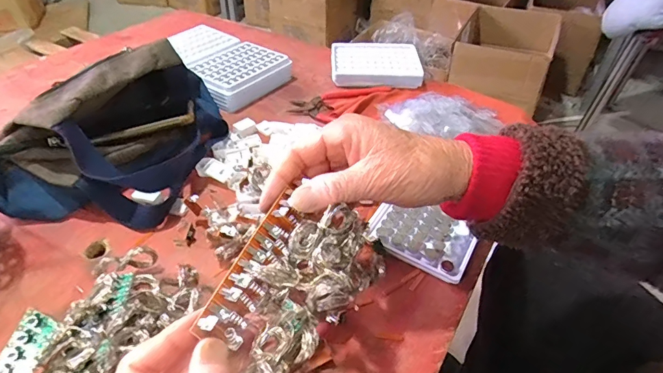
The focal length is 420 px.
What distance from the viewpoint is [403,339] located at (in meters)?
0.323

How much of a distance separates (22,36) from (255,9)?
1.058 metres

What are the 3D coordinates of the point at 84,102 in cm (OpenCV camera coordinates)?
(-23.1, -7.8, 39.2)

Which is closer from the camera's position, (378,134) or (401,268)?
(378,134)

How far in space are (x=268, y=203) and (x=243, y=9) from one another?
6.891 feet

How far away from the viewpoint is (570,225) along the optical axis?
0.289m

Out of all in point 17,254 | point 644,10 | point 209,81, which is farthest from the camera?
point 644,10

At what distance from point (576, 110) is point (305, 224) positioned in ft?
5.077

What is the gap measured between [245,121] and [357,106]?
0.152 metres

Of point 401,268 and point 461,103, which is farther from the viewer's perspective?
point 461,103

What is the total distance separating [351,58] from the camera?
632 mm

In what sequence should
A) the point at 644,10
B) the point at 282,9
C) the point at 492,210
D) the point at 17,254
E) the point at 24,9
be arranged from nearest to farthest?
the point at 492,210
the point at 17,254
the point at 644,10
the point at 282,9
the point at 24,9

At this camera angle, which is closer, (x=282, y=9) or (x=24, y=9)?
(x=282, y=9)

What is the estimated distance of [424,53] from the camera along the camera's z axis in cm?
165.9

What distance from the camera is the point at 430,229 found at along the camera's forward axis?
0.392 metres

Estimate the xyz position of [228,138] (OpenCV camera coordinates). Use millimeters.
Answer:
(-123, -57, 499)

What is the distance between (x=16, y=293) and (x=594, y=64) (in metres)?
1.817

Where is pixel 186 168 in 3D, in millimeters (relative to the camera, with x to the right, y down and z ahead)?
(-147, -18, 425)

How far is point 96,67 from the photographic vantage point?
0.427m

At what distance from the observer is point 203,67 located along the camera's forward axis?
57.6cm

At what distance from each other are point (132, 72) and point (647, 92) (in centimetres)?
195.3

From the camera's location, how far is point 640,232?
0.279 metres

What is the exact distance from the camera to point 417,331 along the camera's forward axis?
0.330 meters
